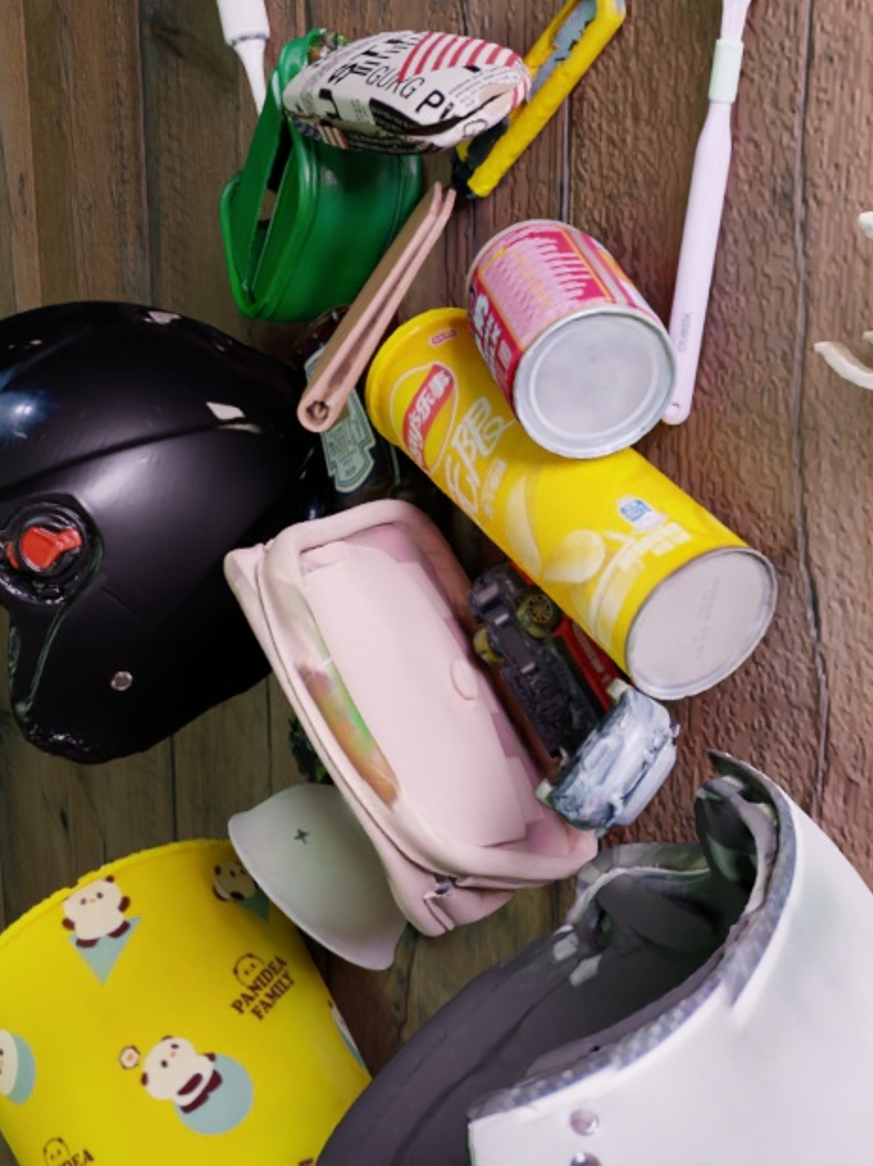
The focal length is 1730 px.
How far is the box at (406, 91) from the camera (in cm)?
76.9
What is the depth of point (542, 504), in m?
0.690
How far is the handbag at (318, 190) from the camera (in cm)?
89.9
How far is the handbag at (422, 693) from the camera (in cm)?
72.9
